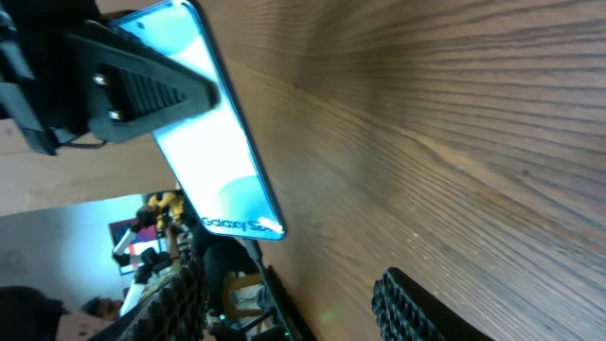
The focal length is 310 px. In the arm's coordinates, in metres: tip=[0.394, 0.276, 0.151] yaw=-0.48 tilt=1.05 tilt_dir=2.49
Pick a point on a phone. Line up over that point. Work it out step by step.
Phone: at (206, 145)
Where the gripper would land: (547, 192)
Gap right in the image ≈ -0.119 m
Gap up in the image ≈ 0.021 m
Image right, in the arm's axes = (cos(yaw), sin(yaw)) = (cos(-0.48), sin(-0.48)) = (0.887, -0.462)
Image up, in the arm's axes = (-sin(yaw), cos(yaw)) = (0.462, 0.887)
Move = gap right × image right + gap up × image up = -0.119 × (0.887, -0.462) + 0.021 × (0.462, 0.887) = (-0.096, 0.074) m
Target = tip + move = (0.394, 0.276) + (-0.096, 0.074) = (0.298, 0.350) m
Distance to move = √((-0.096)² + 0.074²) = 0.121 m
Lined up before the move (within 0.02 m)? 0.121 ≥ 0.02, so no
